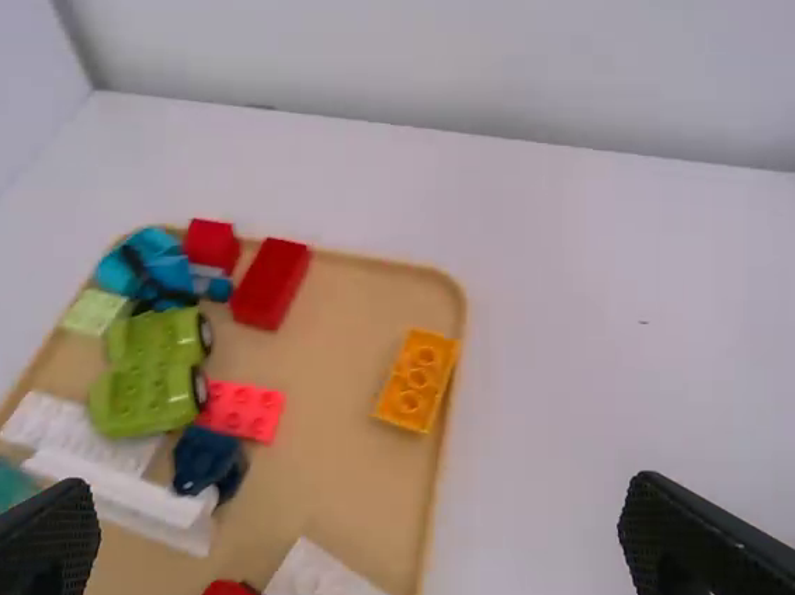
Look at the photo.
Question: Depth to the orange studded brick near (x=416, y=380), please. Tell me briefly.
Answer: Close to 0.324 m.

Question: Depth to the white studded brick near (x=334, y=594), please. Tell me briefly.
Answer: Close to 0.263 m.

Question: Depth to the long red brick near (x=271, y=282), please. Tell me briefly.
Answer: Close to 0.369 m.

Question: Depth to the coral-red studded plate, please. Tell me briefly.
Answer: Close to 0.326 m.

Question: Ignore everything else; how wide is the long red brick near (x=271, y=282)? Tell me briefly.
Answer: It's about 0.036 m across.

Question: wondering how long the long red brick near (x=271, y=282) is
Tell me briefly.
Answer: 0.068 m end to end.

